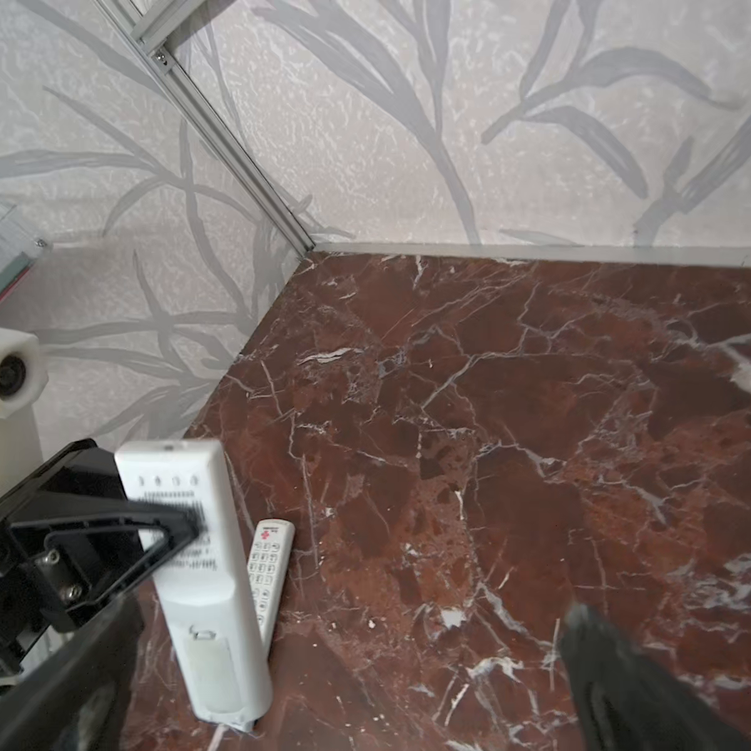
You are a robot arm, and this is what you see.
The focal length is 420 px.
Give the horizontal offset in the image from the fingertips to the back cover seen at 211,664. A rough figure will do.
Left 0.07m.
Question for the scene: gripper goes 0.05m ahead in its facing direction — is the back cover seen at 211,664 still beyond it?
Yes.
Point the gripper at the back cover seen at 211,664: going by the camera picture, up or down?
Down.
